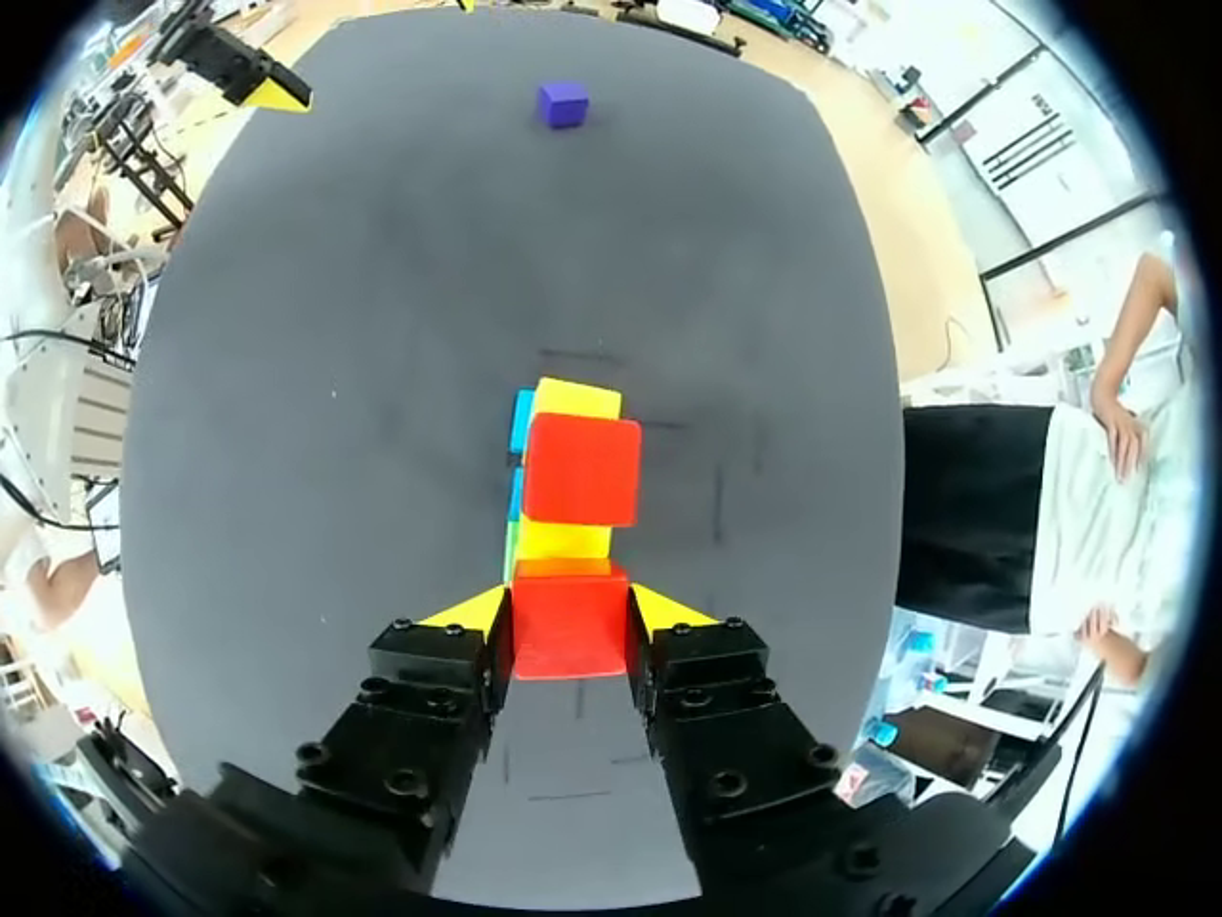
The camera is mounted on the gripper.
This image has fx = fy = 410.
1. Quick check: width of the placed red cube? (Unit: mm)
32 mm
